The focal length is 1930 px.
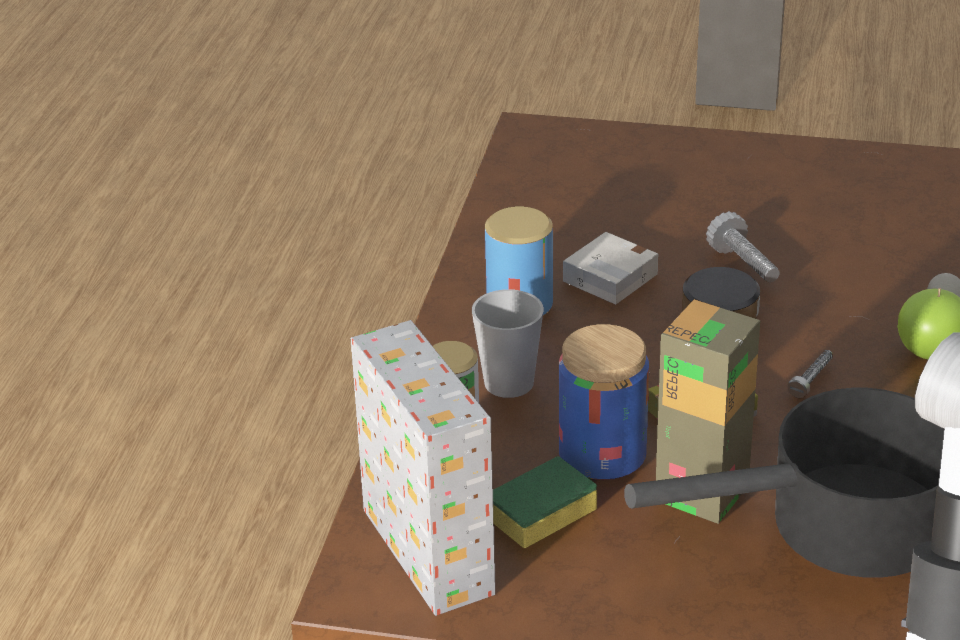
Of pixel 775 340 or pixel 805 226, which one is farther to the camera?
pixel 805 226

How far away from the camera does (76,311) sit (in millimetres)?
3443

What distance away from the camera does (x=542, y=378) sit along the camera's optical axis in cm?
206.2

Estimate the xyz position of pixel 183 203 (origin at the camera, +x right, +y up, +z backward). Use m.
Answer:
(-0.573, 0.225, -3.739)

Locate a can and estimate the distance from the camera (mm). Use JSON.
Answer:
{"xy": [723, 290], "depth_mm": 2128}

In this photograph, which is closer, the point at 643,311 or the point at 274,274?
the point at 643,311

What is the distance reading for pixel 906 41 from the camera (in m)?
4.226

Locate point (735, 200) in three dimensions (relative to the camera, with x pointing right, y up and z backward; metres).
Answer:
(0.310, 0.145, -2.350)

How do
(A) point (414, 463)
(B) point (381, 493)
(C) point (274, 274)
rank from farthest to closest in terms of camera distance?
1. (C) point (274, 274)
2. (B) point (381, 493)
3. (A) point (414, 463)

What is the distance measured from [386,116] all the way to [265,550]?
1.346 m

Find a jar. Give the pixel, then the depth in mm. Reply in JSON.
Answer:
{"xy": [603, 401], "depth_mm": 1857}

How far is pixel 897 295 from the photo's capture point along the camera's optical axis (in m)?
2.174

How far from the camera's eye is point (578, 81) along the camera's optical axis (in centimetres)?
411.1

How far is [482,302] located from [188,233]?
1.724 m

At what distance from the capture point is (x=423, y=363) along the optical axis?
68.32 inches

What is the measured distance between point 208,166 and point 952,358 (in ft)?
8.674

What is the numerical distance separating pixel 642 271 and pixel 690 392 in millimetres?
414

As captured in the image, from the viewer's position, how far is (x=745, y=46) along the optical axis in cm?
391.2

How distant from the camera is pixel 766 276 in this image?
2.167 m
